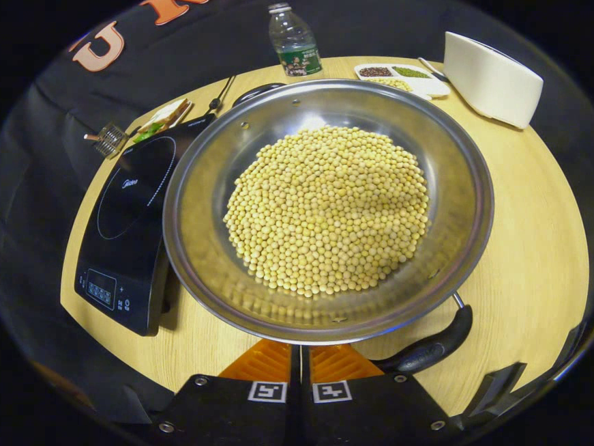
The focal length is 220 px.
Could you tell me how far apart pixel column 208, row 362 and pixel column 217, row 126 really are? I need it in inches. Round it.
11 in
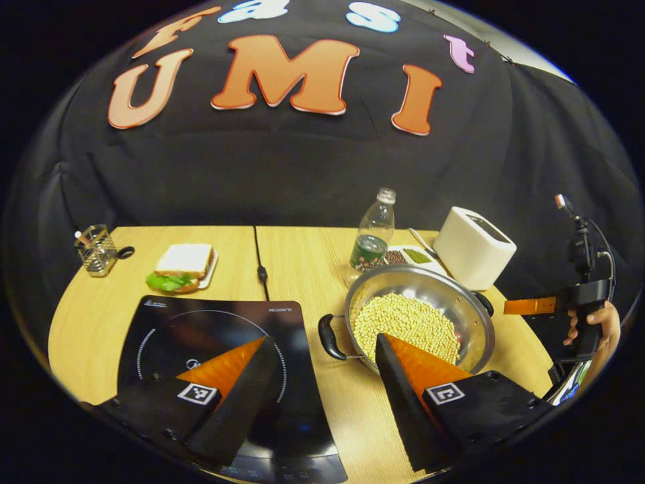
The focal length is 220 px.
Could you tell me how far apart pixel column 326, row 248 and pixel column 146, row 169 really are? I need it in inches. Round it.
23 in
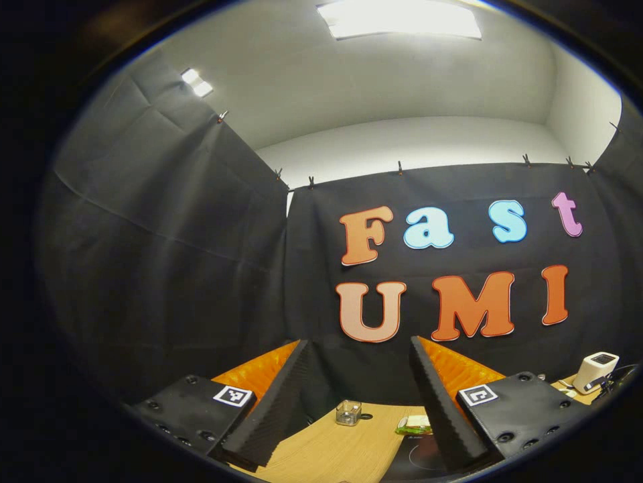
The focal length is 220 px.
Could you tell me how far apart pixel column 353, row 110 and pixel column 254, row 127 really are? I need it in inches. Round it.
51 in
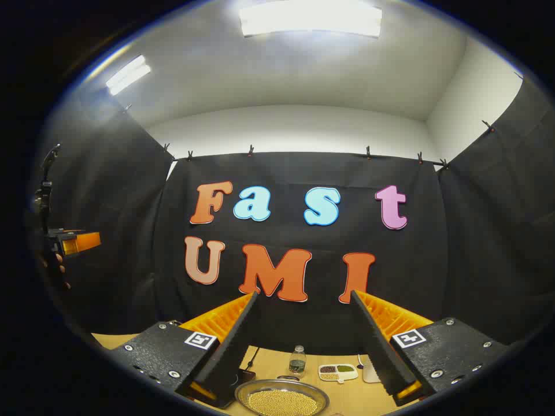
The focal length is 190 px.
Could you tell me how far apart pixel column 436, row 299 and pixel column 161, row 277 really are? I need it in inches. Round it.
62 in
